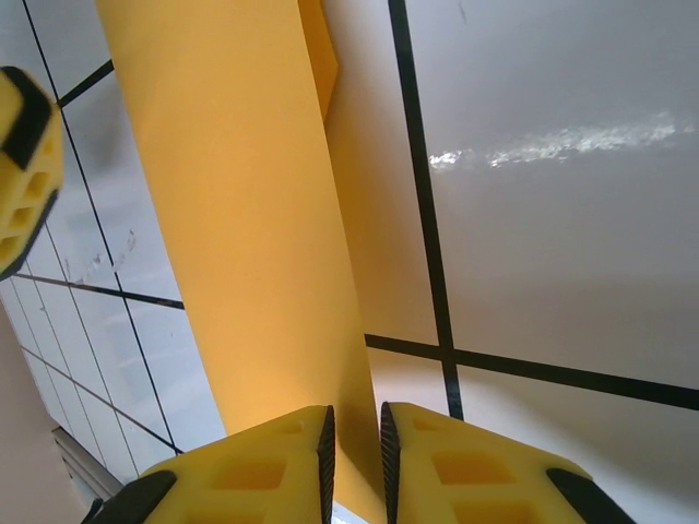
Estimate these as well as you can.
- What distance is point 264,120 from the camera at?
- 0.102 m
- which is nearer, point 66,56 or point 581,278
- point 581,278
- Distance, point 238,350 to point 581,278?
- 0.107 m
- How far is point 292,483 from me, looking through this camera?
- 0.060 m
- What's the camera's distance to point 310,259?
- 0.102 m
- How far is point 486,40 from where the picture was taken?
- 0.075 m
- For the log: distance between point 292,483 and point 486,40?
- 0.079 m
